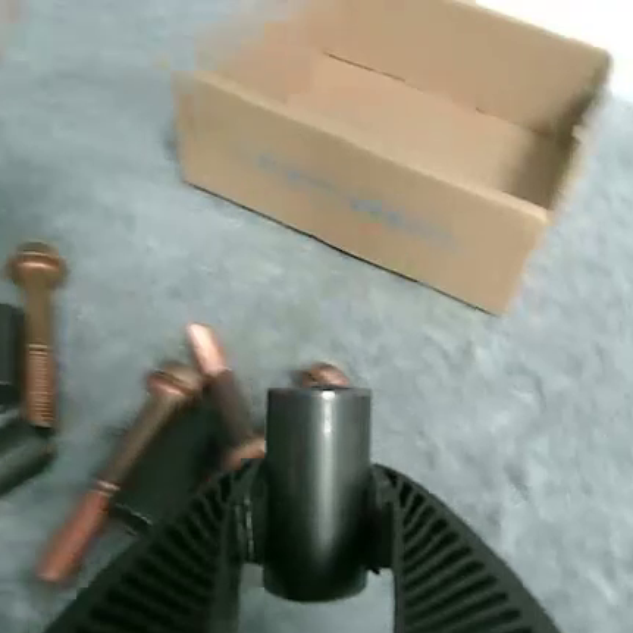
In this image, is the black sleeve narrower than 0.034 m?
Yep
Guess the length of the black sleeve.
About 0.038 m
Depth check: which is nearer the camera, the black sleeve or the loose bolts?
The black sleeve
